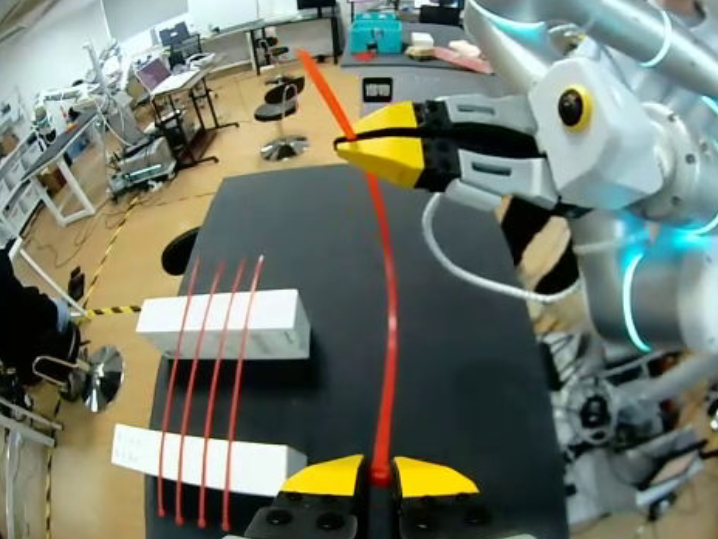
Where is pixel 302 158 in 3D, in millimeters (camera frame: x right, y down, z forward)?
(-420, -822, 2304)

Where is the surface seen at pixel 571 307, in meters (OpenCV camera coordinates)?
(1.084, 0.161, 1.418)

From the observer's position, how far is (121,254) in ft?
6.102

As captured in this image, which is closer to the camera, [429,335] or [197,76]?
[429,335]

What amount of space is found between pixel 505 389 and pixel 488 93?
63.38 inches

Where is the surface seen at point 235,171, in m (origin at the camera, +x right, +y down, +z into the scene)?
(-0.928, -0.763, 2.291)

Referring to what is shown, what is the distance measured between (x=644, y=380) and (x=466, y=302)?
102.0 cm

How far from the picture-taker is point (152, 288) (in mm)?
1654

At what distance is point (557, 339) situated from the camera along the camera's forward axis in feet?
3.846

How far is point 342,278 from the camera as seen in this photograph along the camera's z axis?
611mm

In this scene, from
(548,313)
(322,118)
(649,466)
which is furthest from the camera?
(322,118)

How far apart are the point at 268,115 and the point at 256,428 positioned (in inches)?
79.85

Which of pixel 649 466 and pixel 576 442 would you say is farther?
pixel 576 442

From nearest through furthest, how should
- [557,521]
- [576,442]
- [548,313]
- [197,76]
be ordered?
[557,521], [576,442], [548,313], [197,76]

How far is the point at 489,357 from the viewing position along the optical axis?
499 mm

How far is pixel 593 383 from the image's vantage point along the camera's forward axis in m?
0.964

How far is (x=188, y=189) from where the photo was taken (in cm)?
221.3

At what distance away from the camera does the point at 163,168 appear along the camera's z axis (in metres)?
2.208

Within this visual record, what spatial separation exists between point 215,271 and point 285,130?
2.331 metres

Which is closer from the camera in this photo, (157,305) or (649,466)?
(157,305)

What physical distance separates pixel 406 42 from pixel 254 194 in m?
1.626

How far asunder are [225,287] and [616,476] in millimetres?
1365

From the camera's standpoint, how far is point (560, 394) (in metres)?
1.025
